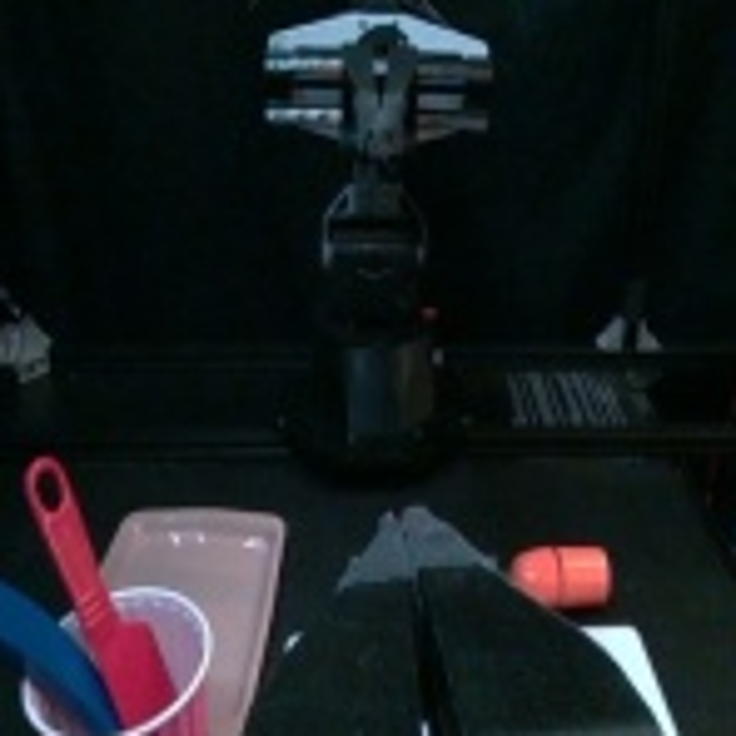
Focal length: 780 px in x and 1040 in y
Estimate the camera's range to the surface at (410, 549). Use millimeters. Format: JSON
Answer:
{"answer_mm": 128}
Estimate the camera's range to the surface at (509, 668). Use millimeters. Format: JSON
Answer:
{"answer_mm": 88}
Estimate the camera's range to the surface at (589, 733). Use millimeters. Format: JSON
Answer:
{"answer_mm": 75}
Estimate the camera's range to the surface at (653, 728). Use millimeters. Format: JSON
Answer:
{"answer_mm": 74}
Estimate the camera's range to the surface at (330, 668). Use millimeters. Format: JSON
Answer:
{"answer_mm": 90}
Estimate the camera's range to the surface at (639, 718). Use millimeters. Format: JSON
Answer:
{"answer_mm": 76}
How much distance separates the camera from the surface at (445, 604)? Use millimeters. Format: JSON
Answer:
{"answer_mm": 108}
